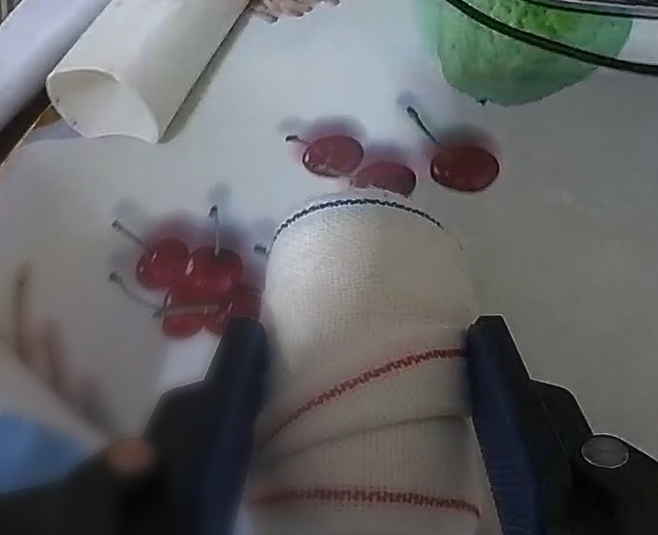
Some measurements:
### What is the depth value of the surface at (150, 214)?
I'd estimate 20.4 centimeters.

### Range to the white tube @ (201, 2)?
It's roughly 21.5 centimeters from the lens.

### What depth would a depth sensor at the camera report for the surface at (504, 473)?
Approximately 9.0 centimeters.

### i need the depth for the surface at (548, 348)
Roughly 15.1 centimeters.

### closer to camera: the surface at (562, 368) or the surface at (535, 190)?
It looks like the surface at (562, 368) is nearer.

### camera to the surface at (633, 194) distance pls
Close to 16.5 centimeters.

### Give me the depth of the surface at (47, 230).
Around 21.3 centimeters.

